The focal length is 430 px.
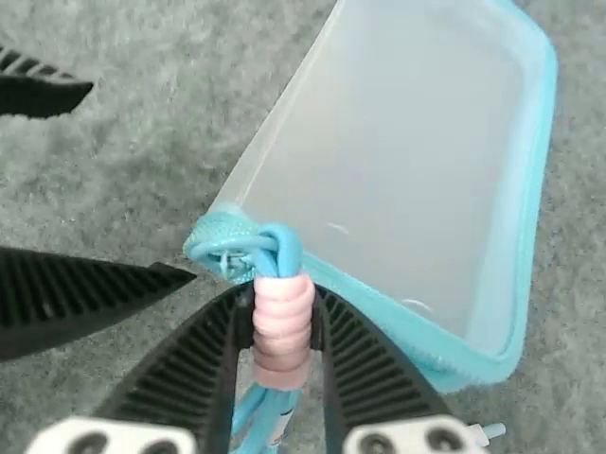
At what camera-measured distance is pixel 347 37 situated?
0.783 ft

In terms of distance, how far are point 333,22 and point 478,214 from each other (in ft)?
0.438

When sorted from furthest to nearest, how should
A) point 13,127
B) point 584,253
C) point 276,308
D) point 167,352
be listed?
point 584,253
point 13,127
point 276,308
point 167,352

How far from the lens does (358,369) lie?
9.6cm

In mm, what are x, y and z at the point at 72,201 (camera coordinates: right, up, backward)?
(-117, 12, -208)

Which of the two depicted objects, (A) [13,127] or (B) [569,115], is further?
(B) [569,115]

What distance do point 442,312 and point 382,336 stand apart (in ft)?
0.424

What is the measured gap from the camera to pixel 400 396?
8.7 centimetres

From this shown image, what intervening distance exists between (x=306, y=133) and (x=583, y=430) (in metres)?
0.216

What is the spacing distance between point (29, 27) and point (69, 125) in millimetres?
57

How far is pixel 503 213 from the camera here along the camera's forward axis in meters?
0.237

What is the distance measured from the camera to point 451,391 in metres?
0.212

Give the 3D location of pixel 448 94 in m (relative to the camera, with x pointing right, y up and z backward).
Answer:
(0.077, 0.076, -0.243)

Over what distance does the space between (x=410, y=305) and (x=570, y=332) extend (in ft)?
0.300

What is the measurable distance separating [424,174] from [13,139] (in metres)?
0.209

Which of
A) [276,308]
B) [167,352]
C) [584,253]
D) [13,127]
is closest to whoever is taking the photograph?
[167,352]

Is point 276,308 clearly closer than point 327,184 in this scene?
Yes

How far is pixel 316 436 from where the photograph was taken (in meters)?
0.208

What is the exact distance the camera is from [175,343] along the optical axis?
0.098 meters

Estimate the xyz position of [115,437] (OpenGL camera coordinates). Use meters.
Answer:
(-0.033, -0.035, -0.071)

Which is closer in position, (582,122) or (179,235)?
(179,235)

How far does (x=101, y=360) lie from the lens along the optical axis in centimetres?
20.0

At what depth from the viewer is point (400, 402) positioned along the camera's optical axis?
0.282ft
